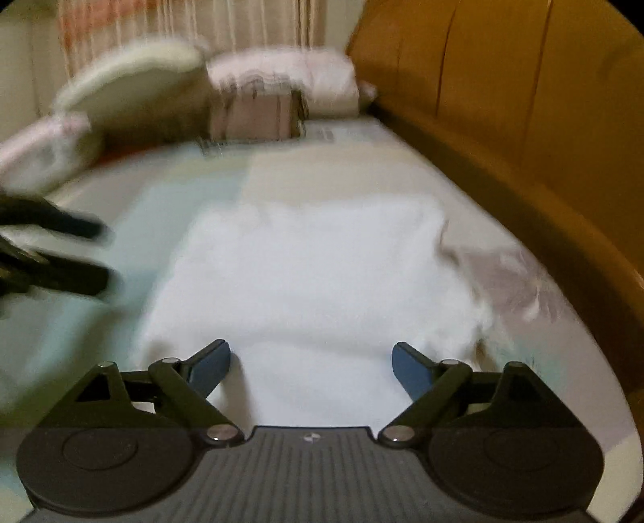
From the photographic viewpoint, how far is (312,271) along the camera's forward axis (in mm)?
211

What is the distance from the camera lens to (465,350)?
13.8 centimetres

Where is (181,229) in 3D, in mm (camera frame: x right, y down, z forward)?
(-152, -54, 322)

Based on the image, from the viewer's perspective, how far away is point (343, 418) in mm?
123

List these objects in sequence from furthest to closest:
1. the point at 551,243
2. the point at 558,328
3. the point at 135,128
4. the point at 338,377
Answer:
1. the point at 135,128
2. the point at 551,243
3. the point at 558,328
4. the point at 338,377

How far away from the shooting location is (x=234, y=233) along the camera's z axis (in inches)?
9.89

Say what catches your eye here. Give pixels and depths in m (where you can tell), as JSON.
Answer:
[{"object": "striped curtain", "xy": [181, 20]}, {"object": "greenish cushion", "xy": [129, 76], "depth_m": 0.464}]

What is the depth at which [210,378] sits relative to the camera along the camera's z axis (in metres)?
0.110

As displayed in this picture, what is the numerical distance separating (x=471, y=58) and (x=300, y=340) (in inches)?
19.30

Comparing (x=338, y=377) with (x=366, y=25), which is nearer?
(x=338, y=377)

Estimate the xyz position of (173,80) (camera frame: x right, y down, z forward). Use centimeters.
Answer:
(-32.0, -44.9, 52.7)

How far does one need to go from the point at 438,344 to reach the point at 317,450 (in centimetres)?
11.3

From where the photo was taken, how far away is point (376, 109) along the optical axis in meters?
0.752

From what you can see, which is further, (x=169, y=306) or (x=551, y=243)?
(x=551, y=243)

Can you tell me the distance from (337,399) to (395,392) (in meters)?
0.029

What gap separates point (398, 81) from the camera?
633mm

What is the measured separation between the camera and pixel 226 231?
10.01 inches

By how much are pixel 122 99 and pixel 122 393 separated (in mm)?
771
